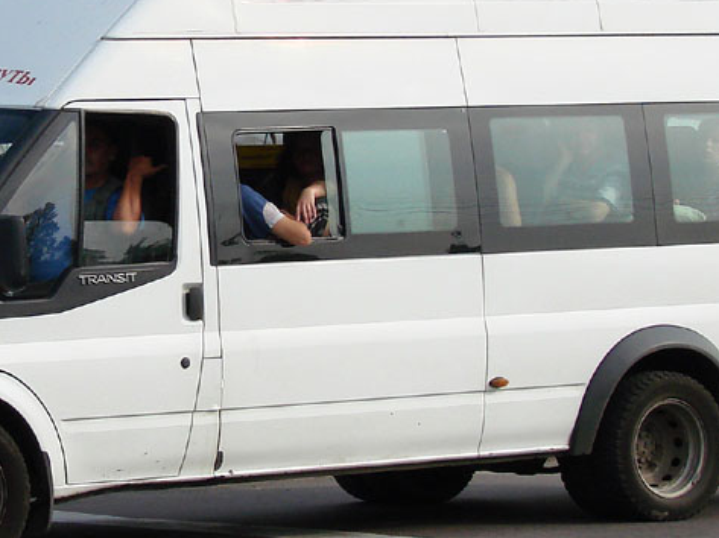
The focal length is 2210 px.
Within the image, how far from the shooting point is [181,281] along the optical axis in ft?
29.2

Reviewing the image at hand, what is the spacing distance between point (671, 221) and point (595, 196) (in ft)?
1.33

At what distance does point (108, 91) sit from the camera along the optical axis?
8866mm

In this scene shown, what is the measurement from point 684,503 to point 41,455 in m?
3.20

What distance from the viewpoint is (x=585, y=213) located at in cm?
999

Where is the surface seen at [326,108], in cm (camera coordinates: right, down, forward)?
(-14, -68, 939)

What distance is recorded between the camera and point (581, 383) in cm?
989

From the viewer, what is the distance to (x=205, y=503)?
11.1m

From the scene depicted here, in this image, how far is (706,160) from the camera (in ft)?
34.1

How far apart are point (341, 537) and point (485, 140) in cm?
185

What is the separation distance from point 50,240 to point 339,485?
3.48 metres

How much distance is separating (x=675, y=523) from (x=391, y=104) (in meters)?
2.35

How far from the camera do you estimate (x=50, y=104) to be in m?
8.76

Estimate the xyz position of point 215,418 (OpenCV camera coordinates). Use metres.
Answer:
(-0.58, 0.60, 8.96)

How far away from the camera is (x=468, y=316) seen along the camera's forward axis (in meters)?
9.58

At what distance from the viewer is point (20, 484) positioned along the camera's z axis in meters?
8.57

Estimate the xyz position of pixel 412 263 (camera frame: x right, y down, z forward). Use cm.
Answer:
(23, -2, 947)

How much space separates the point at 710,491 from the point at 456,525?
3.90 feet
